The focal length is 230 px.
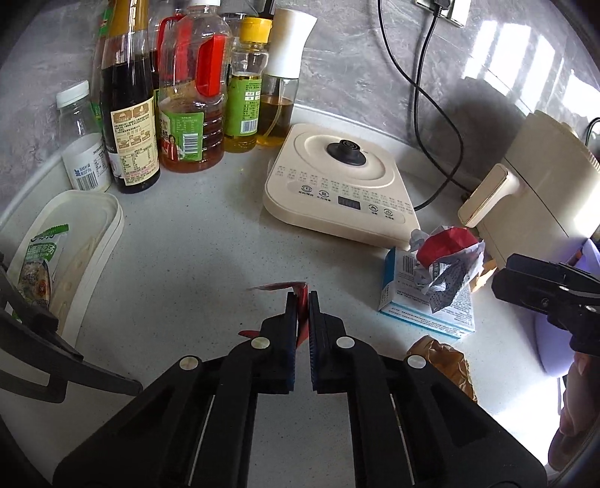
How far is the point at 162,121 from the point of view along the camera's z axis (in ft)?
0.645

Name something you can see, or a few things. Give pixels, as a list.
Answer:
- thin red wrapper (275, 288)
- white tray (93, 225)

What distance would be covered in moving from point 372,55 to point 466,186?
1.017 feet

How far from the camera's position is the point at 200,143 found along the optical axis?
0.729 ft

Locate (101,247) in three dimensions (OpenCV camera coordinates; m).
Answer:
(-0.164, 0.006, 0.139)

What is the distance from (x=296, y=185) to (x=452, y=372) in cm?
21.8

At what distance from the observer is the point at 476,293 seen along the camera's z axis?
225mm

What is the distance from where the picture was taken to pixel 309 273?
0.639 feet

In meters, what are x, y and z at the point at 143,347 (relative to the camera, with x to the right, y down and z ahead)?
(-0.108, 0.074, 0.120)

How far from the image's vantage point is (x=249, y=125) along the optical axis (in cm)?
27.1

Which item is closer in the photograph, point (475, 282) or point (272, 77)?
point (475, 282)

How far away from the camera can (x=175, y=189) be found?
0.224m

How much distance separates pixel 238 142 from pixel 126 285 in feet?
0.733

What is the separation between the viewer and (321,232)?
0.753 feet

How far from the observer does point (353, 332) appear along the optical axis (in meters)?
0.167

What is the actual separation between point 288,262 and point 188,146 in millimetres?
167

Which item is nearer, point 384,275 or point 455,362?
point 455,362

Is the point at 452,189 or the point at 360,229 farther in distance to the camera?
the point at 452,189
